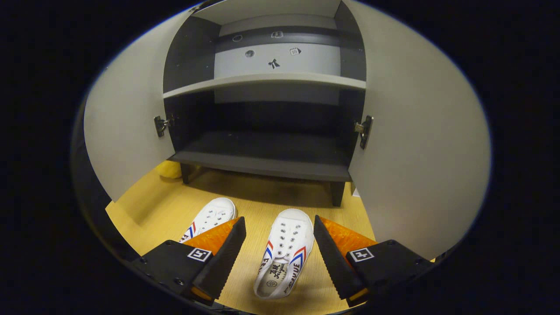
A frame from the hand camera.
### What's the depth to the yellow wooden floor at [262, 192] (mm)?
The yellow wooden floor at [262, 192] sits about 349 millimeters away.

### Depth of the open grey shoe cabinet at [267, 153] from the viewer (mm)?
I'd say 311 millimeters.

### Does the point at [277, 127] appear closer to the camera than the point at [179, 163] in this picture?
No

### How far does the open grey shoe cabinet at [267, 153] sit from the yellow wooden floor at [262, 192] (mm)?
About 119 millimeters apart.

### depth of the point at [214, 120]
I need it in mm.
Its depth is about 474 millimeters.

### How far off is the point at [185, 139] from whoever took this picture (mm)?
Roughly 332 millimeters.

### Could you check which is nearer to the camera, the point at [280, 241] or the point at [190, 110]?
The point at [280, 241] is the nearer one.

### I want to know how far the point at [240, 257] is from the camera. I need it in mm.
Its depth is about 190 millimeters.

